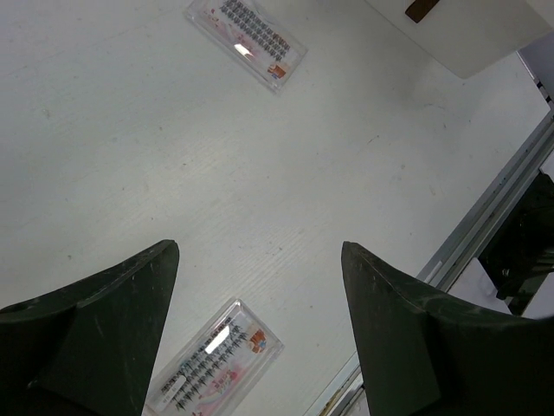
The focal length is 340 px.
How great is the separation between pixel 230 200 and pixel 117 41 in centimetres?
17.7

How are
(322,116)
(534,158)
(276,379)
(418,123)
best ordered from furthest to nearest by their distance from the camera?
(534,158), (418,123), (322,116), (276,379)

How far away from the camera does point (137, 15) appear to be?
31.6cm

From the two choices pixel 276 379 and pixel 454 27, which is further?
pixel 454 27

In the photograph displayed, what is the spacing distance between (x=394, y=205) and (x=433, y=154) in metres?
0.099

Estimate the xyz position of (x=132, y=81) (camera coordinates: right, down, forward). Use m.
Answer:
(-0.124, -0.117, 0.305)

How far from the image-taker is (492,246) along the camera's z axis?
1.448ft

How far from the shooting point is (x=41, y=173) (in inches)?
10.54

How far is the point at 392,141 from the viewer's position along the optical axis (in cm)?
41.0

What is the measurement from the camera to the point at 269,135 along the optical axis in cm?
34.9

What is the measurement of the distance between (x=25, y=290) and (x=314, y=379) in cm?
26.0

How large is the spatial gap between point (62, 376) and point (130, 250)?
0.226m

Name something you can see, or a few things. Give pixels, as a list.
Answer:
- clear packet (215, 362)

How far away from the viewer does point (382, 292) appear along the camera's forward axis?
0.313ft

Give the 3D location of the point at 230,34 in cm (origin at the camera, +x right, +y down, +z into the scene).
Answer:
(-4.1, -18.3, 34.9)

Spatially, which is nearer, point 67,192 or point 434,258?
point 67,192

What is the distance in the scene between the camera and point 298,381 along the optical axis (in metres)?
0.321

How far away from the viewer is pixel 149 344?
11.7 centimetres
